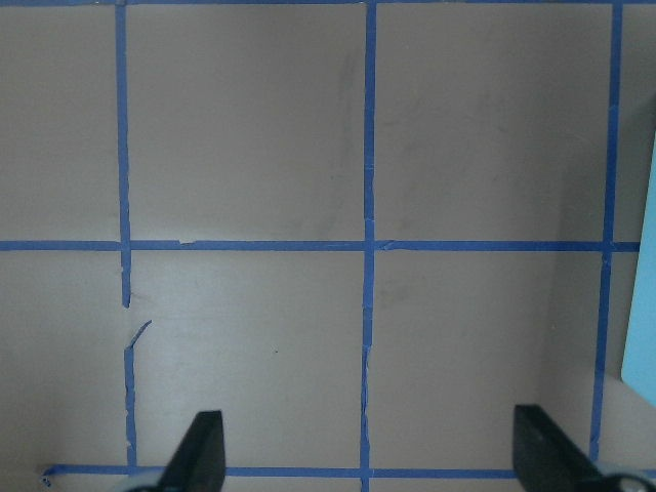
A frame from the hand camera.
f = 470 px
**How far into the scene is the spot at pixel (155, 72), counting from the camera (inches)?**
18.3 in

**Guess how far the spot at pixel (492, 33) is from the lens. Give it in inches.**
18.0 in

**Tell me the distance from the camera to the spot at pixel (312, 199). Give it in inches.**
18.7 in

